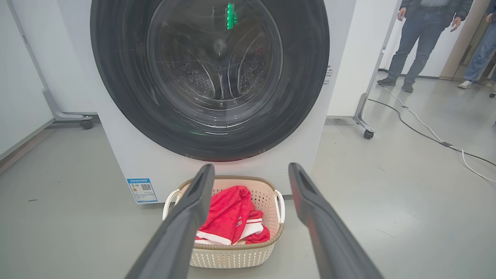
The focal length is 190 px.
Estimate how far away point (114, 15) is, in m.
0.311
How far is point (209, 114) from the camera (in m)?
0.459
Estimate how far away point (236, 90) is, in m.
0.452
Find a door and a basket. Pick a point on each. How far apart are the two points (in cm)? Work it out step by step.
Door: pixel (209, 77), depth ≈ 43.8 cm
Basket: pixel (233, 256), depth ≈ 39.7 cm
Difference across the image ≈ 39.8 cm
Depth difference = 43.8 - 39.7 = 4.1 cm
Straight-line distance = √(difference across the image² + depth difference²) = √(39.8² + 4.1²) = 40.0 cm
